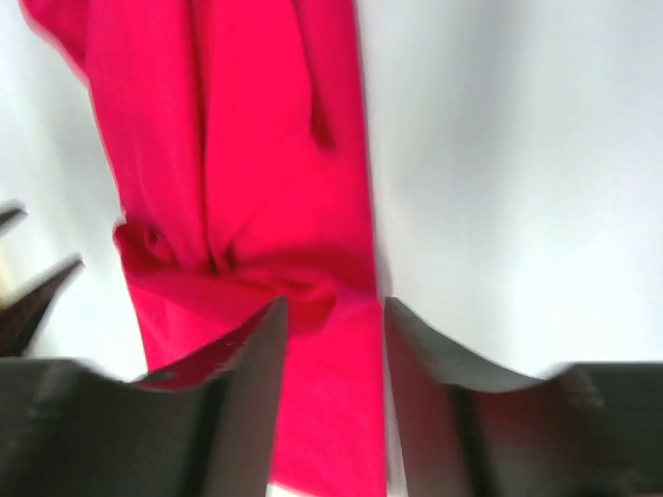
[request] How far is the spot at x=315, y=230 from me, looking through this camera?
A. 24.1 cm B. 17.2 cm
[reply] A
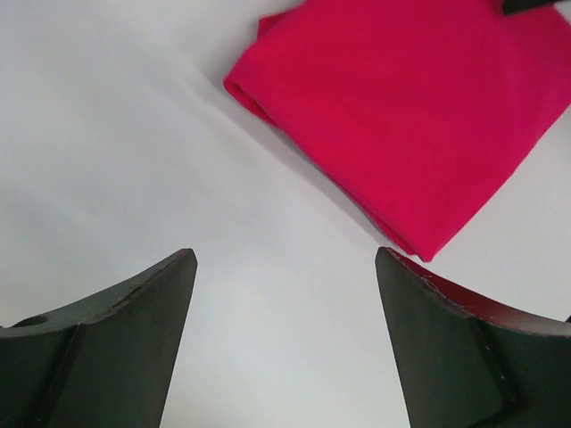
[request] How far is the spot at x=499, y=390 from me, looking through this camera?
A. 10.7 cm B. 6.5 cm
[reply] B
